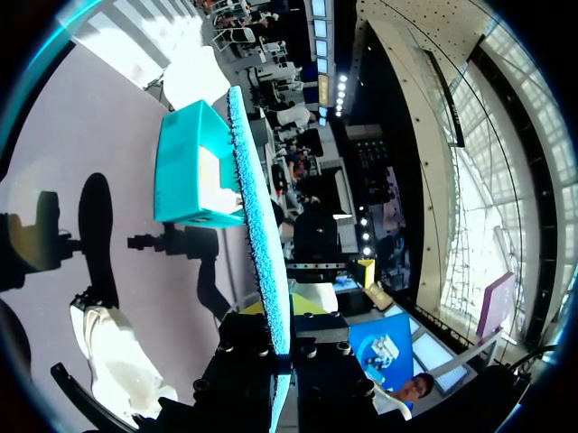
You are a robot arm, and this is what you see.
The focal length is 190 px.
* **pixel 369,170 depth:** 19.9 ft.
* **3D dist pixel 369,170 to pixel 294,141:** 9.2 ft.
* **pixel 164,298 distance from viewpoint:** 1.2 ft.
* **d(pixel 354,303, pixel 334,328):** 20.3 ft.
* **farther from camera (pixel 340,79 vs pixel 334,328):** Pixel 340,79.
